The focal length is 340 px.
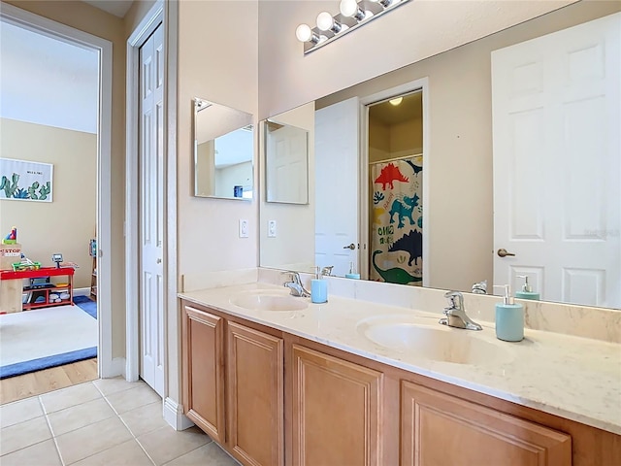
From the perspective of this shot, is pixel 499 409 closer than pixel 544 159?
Yes

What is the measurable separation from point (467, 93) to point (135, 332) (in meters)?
2.54

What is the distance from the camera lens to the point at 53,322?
3.86 metres

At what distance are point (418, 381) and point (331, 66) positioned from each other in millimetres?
1540

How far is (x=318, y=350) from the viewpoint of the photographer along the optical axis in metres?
1.08

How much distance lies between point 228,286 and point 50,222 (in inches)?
191

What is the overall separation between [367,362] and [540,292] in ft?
2.09

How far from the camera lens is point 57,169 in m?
5.30

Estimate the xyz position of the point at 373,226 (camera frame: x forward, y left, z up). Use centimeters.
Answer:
(159, -30, 3)

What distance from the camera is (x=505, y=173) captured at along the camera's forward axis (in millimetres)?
1189

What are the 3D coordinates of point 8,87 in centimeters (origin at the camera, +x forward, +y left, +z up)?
(375, 337, 162)

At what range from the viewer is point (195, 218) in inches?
73.0

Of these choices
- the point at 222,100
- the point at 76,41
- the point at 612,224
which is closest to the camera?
the point at 612,224

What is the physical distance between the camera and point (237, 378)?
1.44 m

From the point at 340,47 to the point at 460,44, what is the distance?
2.05 ft

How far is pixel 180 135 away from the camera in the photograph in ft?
5.96

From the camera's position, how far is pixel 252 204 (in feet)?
6.98

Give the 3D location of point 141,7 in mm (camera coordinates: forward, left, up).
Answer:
(2248, 1131, 1507)

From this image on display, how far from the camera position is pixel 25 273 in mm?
4414

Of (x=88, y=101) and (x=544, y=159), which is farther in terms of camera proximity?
(x=88, y=101)

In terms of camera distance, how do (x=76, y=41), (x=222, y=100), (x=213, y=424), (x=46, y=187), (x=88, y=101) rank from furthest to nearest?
(x=46, y=187)
(x=88, y=101)
(x=76, y=41)
(x=222, y=100)
(x=213, y=424)

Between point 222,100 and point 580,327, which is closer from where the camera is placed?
point 580,327

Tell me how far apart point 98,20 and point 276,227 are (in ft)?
6.64
